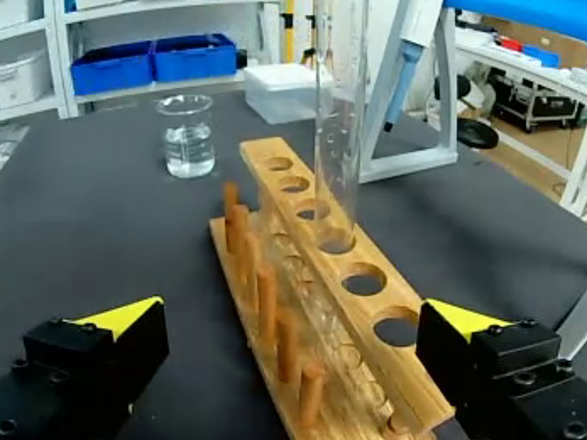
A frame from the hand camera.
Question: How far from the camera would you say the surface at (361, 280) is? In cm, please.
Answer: 27.6 cm

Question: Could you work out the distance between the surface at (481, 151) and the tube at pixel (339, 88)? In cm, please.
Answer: 257.3 cm

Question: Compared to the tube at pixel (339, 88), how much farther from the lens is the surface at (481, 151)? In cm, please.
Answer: 215.9 cm

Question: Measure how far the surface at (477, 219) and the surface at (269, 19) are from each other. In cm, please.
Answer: 214.0 cm

